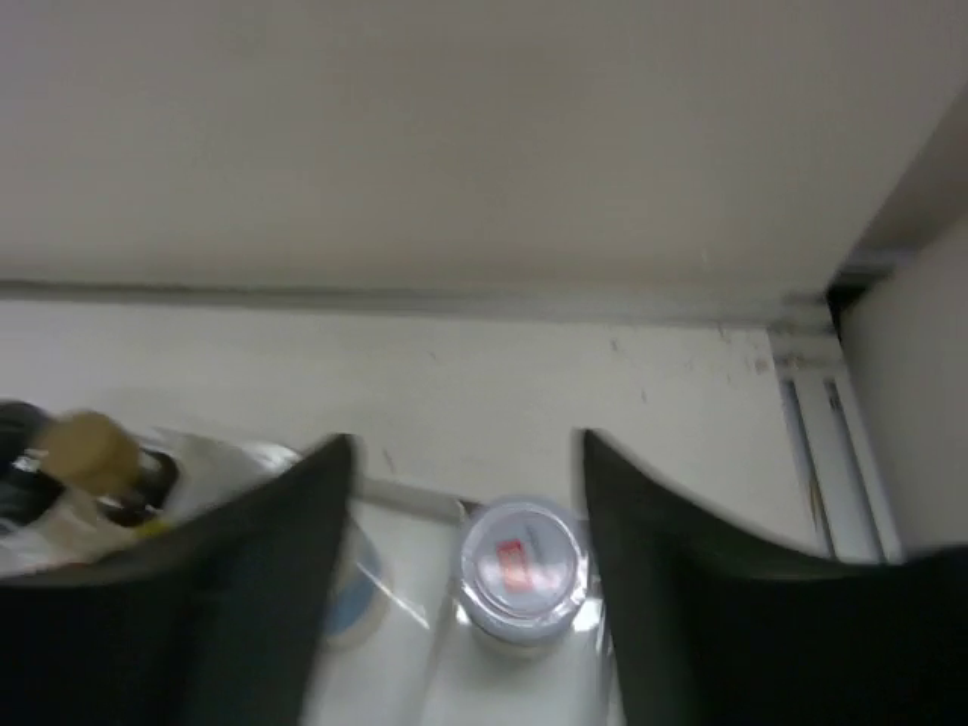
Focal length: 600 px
[request] Give a pixel on the white-lidded jar, and its distance along the optical axis in cm.
[reply] column 518, row 572, 24.8 cm
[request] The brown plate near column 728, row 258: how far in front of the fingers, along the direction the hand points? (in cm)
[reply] I don't see the brown plate anywhere in the frame.
